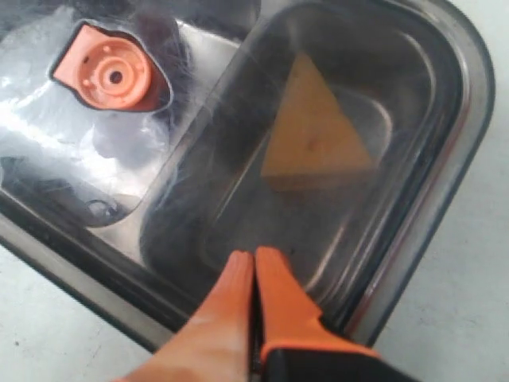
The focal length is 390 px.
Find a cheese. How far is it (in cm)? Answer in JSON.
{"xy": [316, 150], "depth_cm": 17.9}
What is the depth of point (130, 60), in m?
0.17
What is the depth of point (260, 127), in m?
0.21
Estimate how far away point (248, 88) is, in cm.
18.8
